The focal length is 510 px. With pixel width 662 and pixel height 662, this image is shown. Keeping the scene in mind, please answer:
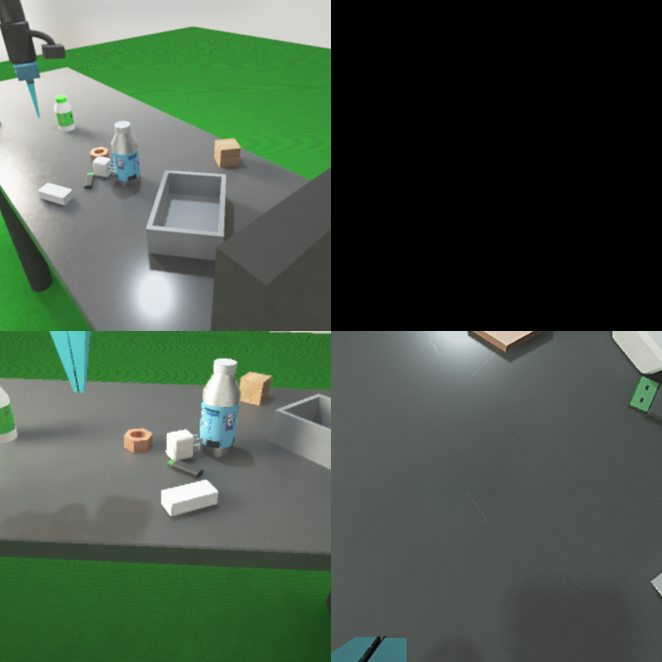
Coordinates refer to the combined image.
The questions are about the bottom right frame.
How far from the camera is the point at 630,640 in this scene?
25.7cm

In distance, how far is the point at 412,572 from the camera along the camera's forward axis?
0.827ft

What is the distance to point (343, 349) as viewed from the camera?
0.780 feet

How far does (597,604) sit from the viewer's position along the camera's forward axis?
0.835 ft

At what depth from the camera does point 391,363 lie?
9.39 inches

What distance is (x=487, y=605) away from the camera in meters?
0.254

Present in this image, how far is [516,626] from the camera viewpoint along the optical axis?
0.256 metres

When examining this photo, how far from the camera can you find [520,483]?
0.246m

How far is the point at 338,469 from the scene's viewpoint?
245mm
